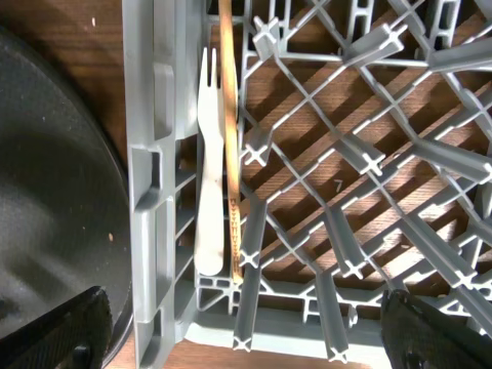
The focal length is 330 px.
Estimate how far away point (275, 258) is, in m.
0.25
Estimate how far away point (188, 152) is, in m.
0.25
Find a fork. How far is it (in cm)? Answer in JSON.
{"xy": [210, 236], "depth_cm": 24.9}
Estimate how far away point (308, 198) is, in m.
0.26
